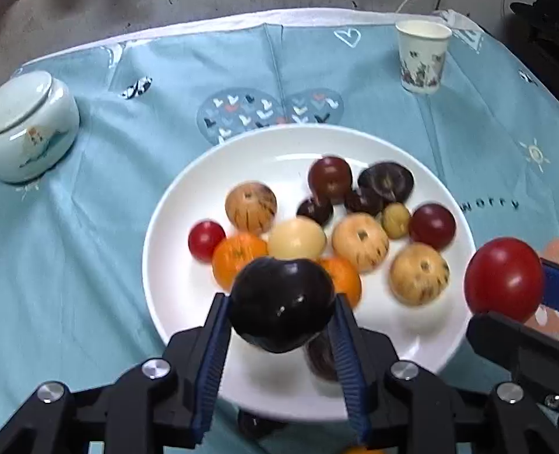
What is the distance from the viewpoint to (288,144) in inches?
12.95

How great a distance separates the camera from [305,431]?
21.4 cm

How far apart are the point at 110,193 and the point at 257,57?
26.8cm

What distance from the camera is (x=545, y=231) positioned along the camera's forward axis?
0.965 feet

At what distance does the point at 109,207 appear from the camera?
31.5cm

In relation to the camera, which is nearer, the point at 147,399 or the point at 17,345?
the point at 147,399

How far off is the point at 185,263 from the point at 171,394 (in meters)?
0.205

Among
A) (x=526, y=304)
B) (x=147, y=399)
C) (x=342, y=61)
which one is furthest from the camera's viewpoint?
(x=342, y=61)

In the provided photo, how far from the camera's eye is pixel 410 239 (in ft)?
0.929

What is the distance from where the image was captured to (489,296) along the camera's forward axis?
101 mm

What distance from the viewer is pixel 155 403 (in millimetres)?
71

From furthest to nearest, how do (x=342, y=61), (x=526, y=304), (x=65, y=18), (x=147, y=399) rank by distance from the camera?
(x=65, y=18), (x=342, y=61), (x=526, y=304), (x=147, y=399)

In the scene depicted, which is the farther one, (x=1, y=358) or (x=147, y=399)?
(x=1, y=358)

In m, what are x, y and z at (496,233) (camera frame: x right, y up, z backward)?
(0.207, -0.008, -0.297)

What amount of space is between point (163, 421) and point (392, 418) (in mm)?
50

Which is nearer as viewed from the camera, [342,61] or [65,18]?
[342,61]

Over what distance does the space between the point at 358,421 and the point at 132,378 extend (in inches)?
2.10

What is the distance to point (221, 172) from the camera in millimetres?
313

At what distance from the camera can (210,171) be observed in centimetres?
30.8

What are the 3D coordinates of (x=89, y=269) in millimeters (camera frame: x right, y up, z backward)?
(-162, -38, -274)

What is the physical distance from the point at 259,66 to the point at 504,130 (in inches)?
12.94

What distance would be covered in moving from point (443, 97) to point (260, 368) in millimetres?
386

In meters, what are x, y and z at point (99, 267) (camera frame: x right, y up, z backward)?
(-0.151, -0.036, -0.274)
